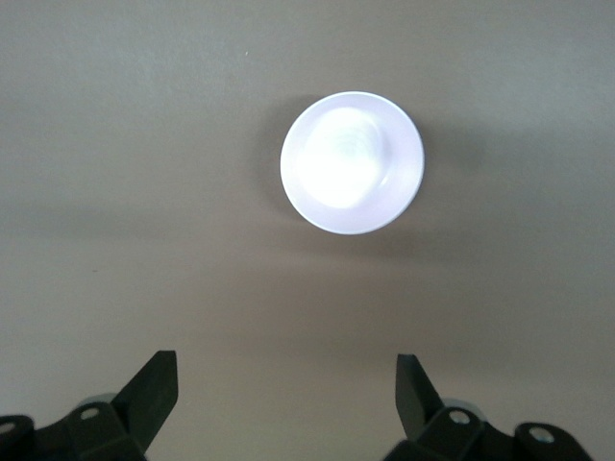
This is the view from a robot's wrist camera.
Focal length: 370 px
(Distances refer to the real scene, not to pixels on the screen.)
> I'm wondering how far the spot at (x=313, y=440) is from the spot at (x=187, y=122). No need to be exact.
I'd say 0.40 m.
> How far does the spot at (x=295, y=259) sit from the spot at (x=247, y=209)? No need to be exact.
The distance is about 0.07 m.
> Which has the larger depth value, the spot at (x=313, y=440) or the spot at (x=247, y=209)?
The spot at (x=313, y=440) is more distant.
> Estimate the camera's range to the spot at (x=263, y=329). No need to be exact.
Looks like 0.42 m.
